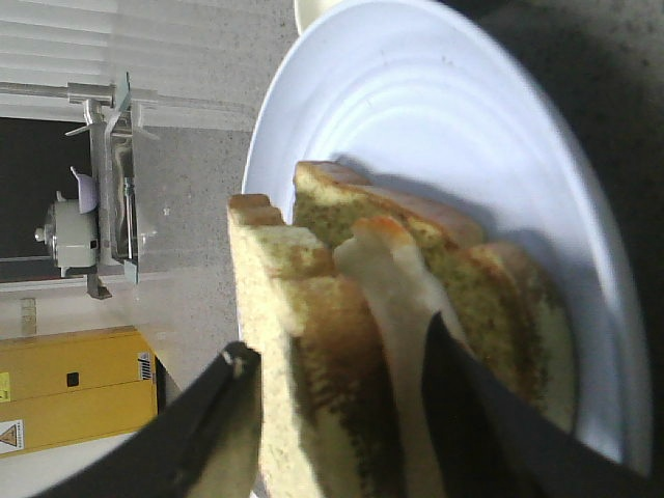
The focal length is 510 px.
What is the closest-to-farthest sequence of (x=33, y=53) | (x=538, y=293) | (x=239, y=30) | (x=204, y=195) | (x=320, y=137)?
(x=538, y=293), (x=320, y=137), (x=239, y=30), (x=204, y=195), (x=33, y=53)

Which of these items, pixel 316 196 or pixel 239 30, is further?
pixel 239 30

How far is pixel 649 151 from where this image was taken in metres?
0.11

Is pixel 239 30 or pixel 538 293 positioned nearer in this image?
pixel 538 293

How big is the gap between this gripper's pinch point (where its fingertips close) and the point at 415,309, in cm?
2.7

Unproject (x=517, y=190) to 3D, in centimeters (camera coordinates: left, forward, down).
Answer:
(-5.1, 13.9, -1.3)

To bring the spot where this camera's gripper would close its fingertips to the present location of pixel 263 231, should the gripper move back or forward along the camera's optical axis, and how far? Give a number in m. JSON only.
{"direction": "forward", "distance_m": 0.029}

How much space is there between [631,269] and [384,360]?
2.27 inches

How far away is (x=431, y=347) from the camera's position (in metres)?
0.11

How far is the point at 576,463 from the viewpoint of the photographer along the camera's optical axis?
0.07 m

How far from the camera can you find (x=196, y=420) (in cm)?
8.1

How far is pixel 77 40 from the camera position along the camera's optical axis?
1131 mm

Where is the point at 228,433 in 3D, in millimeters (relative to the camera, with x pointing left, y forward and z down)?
(17, 85, 32)

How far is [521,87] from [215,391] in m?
0.08

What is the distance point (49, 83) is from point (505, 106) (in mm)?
1427

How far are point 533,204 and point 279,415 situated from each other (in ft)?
0.28

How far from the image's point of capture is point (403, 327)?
129mm

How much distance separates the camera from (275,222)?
0.525ft

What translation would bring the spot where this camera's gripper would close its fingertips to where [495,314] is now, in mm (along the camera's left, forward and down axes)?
(-35, 1, -14)

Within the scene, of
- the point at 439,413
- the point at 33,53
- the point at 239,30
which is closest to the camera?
the point at 439,413

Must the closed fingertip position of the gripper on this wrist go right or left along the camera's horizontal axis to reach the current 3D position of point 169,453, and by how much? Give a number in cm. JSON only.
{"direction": "left", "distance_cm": 2.5}

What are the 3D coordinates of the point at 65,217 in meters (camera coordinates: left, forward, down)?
(0.883, 1.731, -0.066)

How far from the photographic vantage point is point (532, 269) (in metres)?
0.12

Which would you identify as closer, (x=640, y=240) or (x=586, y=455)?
(x=586, y=455)

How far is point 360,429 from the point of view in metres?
0.11

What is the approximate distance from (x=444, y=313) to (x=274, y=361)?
0.04 m
